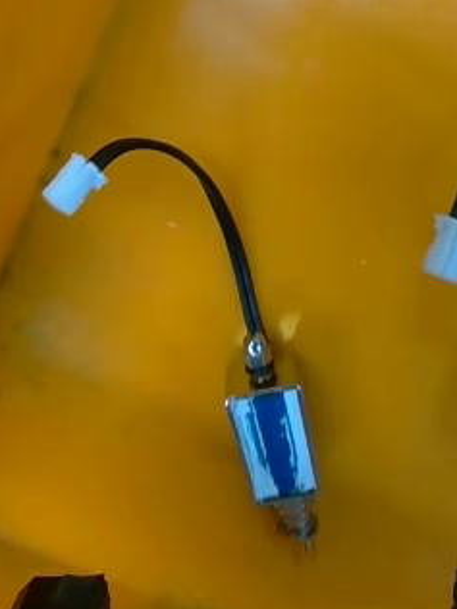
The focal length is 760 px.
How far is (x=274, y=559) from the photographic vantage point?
0.625 feet

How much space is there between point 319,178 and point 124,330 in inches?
2.14

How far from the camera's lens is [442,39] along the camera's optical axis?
0.456 feet

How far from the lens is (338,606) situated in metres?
0.194

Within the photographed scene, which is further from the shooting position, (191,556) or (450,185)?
(191,556)

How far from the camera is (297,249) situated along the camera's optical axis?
0.520 feet

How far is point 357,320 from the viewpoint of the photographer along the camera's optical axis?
0.164 metres

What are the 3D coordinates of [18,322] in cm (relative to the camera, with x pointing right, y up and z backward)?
(-4.6, -0.4, -17.1)

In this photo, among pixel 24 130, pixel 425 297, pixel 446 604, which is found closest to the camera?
pixel 24 130

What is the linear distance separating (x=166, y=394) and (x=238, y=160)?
56 millimetres

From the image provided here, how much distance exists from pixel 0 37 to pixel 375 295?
0.090m

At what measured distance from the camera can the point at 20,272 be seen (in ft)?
0.546

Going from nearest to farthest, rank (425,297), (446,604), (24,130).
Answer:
1. (24,130)
2. (425,297)
3. (446,604)

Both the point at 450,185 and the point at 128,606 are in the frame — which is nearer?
the point at 450,185

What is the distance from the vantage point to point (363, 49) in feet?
0.464

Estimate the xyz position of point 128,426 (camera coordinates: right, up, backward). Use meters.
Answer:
(-0.023, -0.028, -0.179)

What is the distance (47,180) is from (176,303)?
0.122ft

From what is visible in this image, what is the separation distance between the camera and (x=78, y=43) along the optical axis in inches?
5.42

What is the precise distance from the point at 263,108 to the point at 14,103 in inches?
1.87

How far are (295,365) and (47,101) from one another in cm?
7.6

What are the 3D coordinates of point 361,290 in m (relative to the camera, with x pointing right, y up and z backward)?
(0.028, 0.003, -0.161)

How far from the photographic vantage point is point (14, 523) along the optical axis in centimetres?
19.3

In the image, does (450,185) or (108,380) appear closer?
(450,185)
